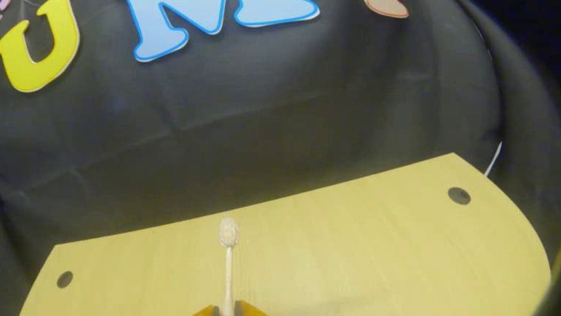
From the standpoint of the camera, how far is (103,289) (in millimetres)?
256

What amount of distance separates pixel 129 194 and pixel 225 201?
0.799 ft

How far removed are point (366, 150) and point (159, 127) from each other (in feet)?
1.49

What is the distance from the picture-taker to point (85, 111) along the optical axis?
0.40 meters

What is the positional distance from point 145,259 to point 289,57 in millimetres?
499

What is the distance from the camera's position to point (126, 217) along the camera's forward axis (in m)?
0.52

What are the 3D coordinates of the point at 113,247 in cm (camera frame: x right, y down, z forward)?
(-32.9, 19.1, 36.0)

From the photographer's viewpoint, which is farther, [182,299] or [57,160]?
[57,160]

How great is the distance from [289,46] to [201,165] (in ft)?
1.10

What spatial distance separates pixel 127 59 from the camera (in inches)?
15.04

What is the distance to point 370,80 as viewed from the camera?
47.4 cm

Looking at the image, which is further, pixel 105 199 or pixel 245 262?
pixel 105 199

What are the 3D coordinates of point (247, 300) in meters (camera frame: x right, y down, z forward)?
(-0.033, 0.204, 0.256)

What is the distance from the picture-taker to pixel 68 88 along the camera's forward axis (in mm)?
373

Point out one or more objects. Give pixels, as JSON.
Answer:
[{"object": "toothbrush handle", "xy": [228, 280]}]

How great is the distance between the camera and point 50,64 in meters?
0.33

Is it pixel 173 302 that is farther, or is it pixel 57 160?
pixel 57 160

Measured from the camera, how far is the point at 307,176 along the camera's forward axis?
0.54m
